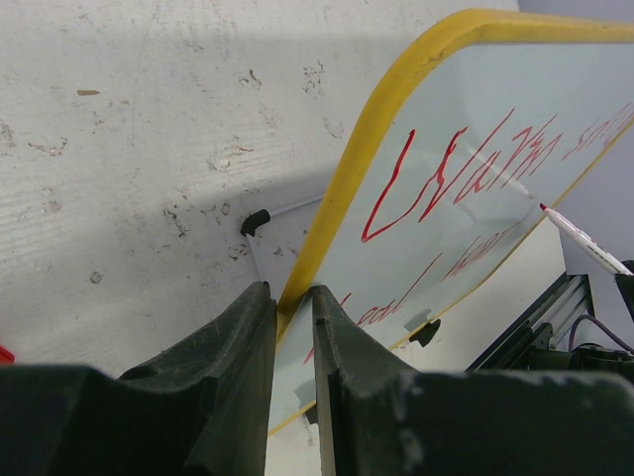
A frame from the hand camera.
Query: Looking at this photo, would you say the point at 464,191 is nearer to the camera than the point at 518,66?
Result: No
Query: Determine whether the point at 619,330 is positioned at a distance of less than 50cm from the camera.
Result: No
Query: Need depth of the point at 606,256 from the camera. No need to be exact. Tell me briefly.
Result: It's 32cm away.
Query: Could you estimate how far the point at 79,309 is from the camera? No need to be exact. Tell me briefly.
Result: Approximately 23cm.
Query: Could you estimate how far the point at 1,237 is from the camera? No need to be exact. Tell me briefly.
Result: About 21cm.
